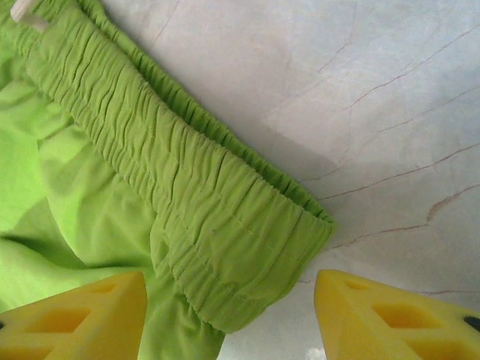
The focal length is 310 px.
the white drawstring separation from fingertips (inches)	6.4
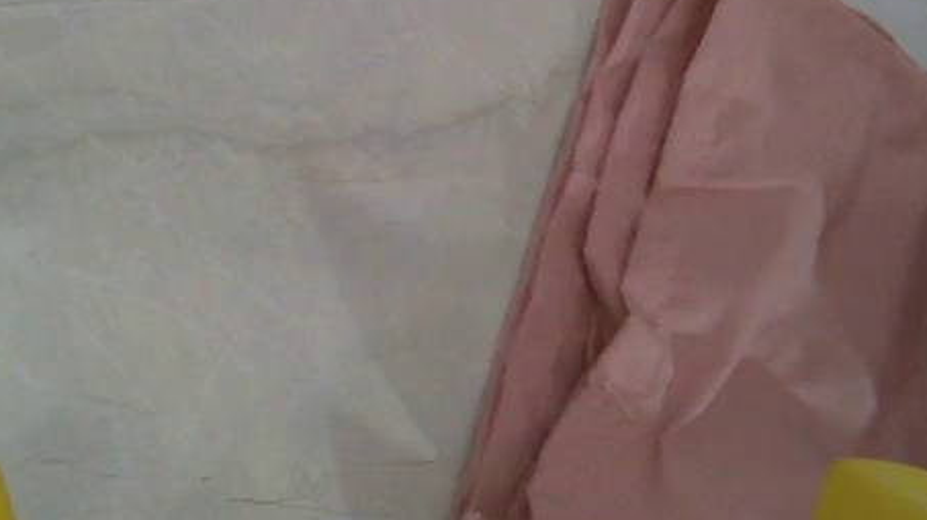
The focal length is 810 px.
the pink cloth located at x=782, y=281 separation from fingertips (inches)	9.5
